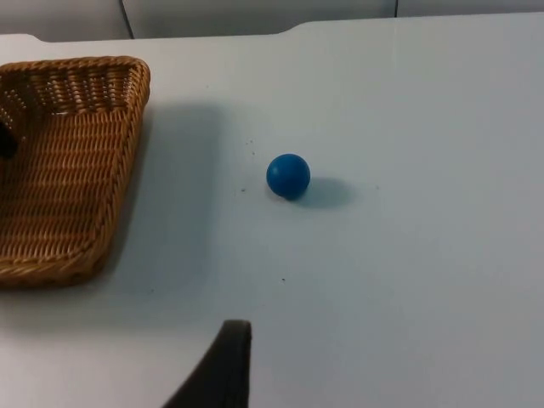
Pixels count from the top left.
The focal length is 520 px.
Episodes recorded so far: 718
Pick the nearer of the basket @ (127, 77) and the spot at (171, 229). The spot at (171, 229)
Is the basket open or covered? Open at the top
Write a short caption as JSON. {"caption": "A blue ball and a brown woven basket on a pale tabletop"}
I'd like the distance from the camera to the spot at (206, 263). Approximately 49.1 cm
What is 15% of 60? 9
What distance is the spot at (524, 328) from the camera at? Approximately 42.0 cm
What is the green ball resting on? The ball is blue, not green, and it rests on a pale tabletop.
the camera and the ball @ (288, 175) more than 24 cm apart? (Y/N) Y
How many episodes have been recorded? 718 episodes
